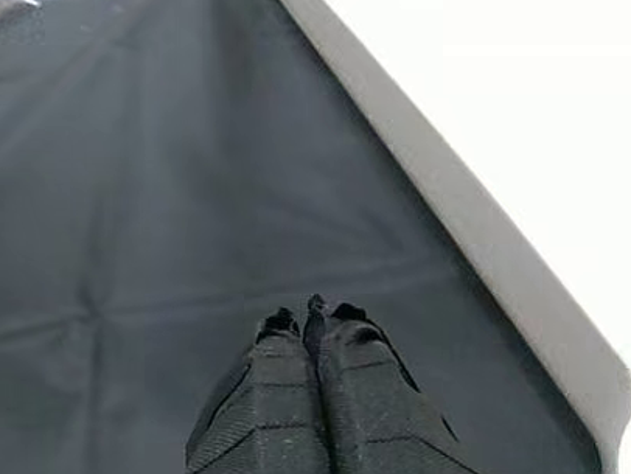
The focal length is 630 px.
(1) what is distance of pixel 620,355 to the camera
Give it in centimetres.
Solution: 13.3 centimetres.
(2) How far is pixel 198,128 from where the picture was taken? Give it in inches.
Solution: 11.5 inches.
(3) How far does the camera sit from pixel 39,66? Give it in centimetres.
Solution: 36.9 centimetres.
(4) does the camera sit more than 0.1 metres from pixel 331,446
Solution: Nope.
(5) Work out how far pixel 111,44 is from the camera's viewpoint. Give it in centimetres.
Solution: 37.6 centimetres.
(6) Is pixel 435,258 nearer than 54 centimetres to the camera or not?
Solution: Yep.
